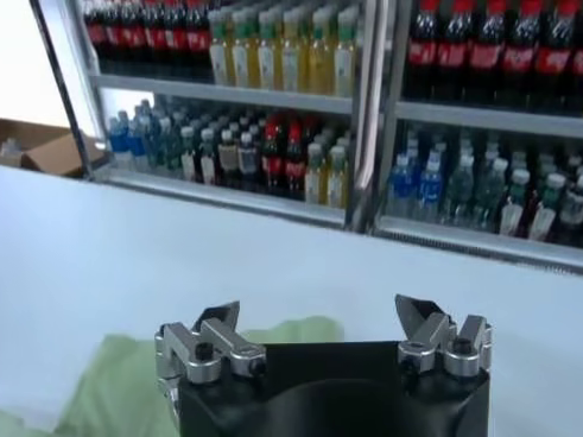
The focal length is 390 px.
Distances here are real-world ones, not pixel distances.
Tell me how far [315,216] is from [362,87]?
1.367 ft

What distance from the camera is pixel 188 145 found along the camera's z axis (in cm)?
128.4

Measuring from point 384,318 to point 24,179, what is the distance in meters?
0.47

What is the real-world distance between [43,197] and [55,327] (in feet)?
0.73

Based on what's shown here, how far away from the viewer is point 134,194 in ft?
1.55

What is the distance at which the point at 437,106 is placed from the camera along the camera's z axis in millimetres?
940

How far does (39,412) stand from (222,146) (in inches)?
40.74

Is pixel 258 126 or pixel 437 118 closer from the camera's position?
pixel 437 118

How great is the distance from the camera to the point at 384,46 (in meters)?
0.84

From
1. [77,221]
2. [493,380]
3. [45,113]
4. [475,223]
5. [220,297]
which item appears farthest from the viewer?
[45,113]

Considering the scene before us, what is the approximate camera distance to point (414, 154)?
1083 mm

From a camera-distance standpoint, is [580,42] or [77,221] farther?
[580,42]

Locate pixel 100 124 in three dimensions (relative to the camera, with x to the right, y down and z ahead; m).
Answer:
(-1.028, -0.508, 2.174)

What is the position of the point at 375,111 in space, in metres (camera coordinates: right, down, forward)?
(0.199, -0.252, 0.917)

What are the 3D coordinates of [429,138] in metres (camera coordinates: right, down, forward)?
(0.416, -0.242, 1.170)

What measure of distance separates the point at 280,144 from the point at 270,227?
80.1 centimetres

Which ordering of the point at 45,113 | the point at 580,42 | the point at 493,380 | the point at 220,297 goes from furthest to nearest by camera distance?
1. the point at 45,113
2. the point at 580,42
3. the point at 220,297
4. the point at 493,380

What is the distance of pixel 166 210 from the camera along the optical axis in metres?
0.44

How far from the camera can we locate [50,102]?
227.8 centimetres

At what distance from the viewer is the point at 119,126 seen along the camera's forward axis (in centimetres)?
136.1

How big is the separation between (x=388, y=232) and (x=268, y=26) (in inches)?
25.00

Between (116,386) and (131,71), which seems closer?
(116,386)

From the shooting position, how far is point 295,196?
4.044 ft
